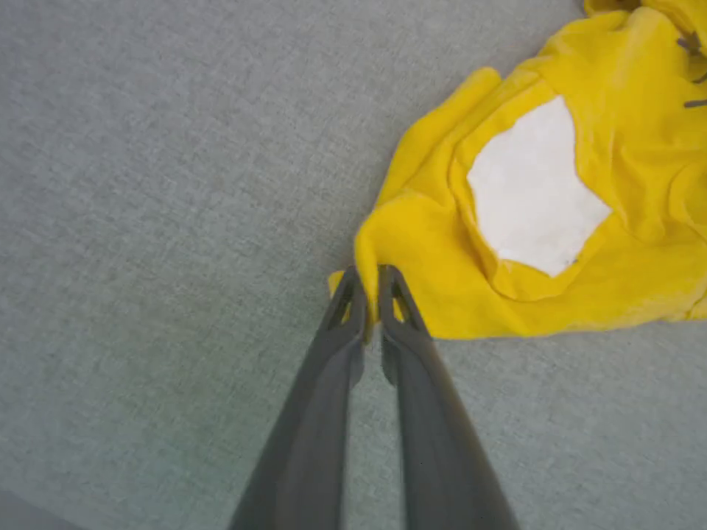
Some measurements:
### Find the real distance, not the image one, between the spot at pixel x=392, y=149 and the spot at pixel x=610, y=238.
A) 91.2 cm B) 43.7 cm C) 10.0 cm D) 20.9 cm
C) 10.0 cm

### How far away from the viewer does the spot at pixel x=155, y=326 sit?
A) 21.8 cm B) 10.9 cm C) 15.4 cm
B) 10.9 cm

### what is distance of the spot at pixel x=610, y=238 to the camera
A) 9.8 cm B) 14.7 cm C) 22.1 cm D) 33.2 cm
B) 14.7 cm

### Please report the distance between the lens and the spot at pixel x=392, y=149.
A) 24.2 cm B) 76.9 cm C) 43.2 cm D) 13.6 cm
D) 13.6 cm

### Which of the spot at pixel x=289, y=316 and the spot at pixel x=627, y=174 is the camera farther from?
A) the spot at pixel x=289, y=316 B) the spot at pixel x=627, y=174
B) the spot at pixel x=627, y=174

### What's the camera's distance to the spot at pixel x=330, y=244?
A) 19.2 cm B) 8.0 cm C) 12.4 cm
C) 12.4 cm

